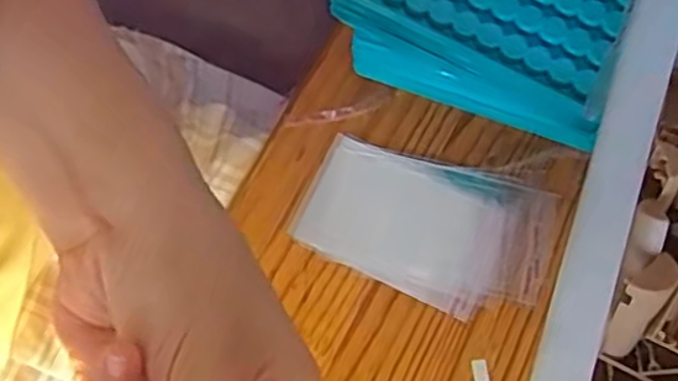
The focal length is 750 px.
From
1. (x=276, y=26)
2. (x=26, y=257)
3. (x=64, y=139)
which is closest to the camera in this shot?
(x=64, y=139)

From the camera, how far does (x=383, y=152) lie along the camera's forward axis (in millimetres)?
391

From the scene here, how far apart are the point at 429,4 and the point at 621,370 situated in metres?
0.172

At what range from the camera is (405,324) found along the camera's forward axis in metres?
0.369

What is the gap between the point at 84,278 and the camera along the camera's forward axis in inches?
8.47

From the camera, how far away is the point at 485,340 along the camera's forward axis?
14.44 inches

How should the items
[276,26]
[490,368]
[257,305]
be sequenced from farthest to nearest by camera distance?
[276,26]
[490,368]
[257,305]

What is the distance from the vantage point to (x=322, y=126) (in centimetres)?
39.4

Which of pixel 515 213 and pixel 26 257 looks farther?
pixel 515 213

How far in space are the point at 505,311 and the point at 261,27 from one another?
10.06 inches

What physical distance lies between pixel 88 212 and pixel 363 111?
0.660 feet

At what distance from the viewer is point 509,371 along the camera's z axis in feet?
1.194

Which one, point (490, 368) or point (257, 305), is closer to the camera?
point (257, 305)

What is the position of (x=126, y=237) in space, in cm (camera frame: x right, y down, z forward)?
(-6.0, 1.3, 21.1)

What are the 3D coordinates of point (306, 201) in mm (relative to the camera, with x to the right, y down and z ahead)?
(-16, 6, 386)

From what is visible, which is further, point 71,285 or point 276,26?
point 276,26

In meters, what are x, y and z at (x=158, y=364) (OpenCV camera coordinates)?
(-0.047, 0.045, 0.193)

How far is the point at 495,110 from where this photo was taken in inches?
14.84

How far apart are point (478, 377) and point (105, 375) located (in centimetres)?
21.9

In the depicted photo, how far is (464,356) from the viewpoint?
1.197 ft

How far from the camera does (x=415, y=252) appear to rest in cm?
37.7

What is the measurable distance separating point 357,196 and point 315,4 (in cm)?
18.0

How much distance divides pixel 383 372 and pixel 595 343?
0.129m
